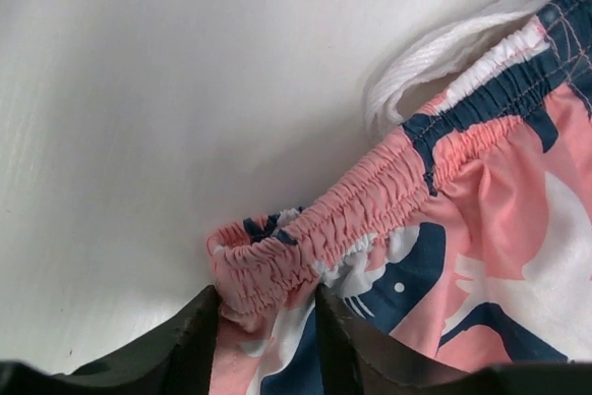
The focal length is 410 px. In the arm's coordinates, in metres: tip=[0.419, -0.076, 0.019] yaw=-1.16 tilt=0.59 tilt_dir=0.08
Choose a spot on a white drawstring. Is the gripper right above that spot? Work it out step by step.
White drawstring: pixel (441, 53)
Spot straight below the gripper: (262, 296)
Error right in the picture ≈ 0.065 m
Error up in the picture ≈ 0.083 m
Picture right, in the arm's axes = (cos(yaw), sin(yaw)) = (cos(-1.16), sin(-1.16)) = (0.399, -0.917)
Picture up, in the arm's axes = (-sin(yaw), cos(yaw)) = (0.917, 0.399)
Move = error right × picture right + error up × picture up = 0.065 × (0.399, -0.917) + 0.083 × (0.917, 0.399) = (0.102, -0.026) m
Target = tip + move = (0.419, -0.076) + (0.102, -0.026) = (0.521, -0.102) m
Length of the move = √(0.102² + (-0.026)²) = 0.105 m
Lined up (within 0.02 m)? 0.105 ≥ 0.02, so no
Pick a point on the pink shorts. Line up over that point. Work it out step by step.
Pink shorts: pixel (453, 239)
Spot straight below the gripper: (262, 296)
Error right in the picture ≈ 0.069 m
Error up in the picture ≈ 0.019 m
Picture right, in the arm's axes = (cos(yaw), sin(yaw)) = (cos(-1.16), sin(-1.16)) = (0.399, -0.917)
Picture up, in the arm's axes = (-sin(yaw), cos(yaw)) = (0.917, 0.399)
Move = error right × picture right + error up × picture up = 0.069 × (0.399, -0.917) + 0.019 × (0.917, 0.399) = (0.045, -0.056) m
Target = tip + move = (0.419, -0.076) + (0.045, -0.056) = (0.464, -0.132) m
Length of the move = √(0.045² + (-0.056)²) = 0.072 m
Lined up already (within 0.02 m)? 0.072 ≥ 0.02, so no
